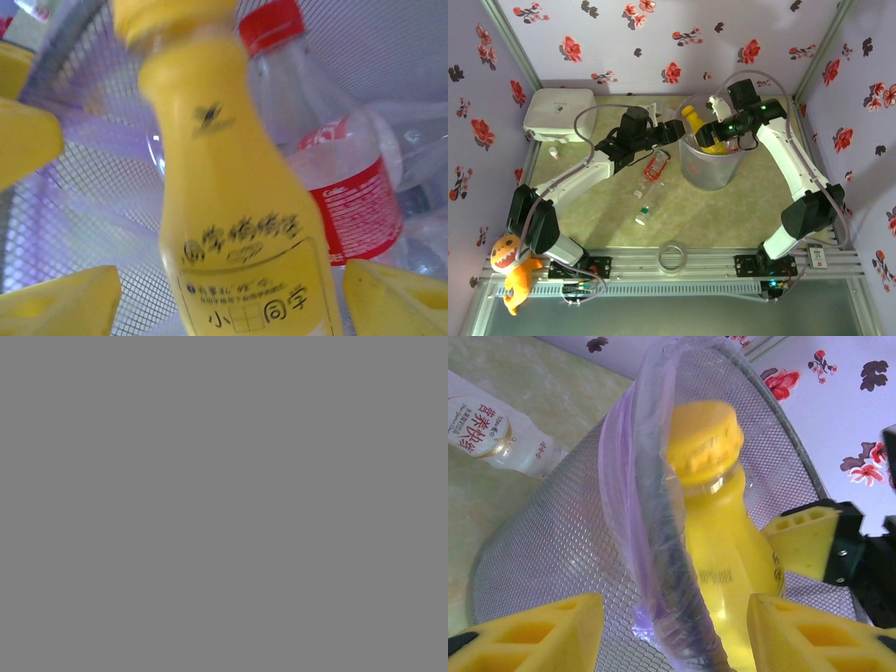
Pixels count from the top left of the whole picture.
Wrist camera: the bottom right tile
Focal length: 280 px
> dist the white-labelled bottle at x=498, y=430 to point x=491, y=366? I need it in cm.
15.3
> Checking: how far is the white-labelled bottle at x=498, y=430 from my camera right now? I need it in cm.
26.8
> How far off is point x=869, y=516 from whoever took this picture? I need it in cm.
54.8
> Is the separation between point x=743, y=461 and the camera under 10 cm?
no
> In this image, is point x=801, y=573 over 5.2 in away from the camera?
yes
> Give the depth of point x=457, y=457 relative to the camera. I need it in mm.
292
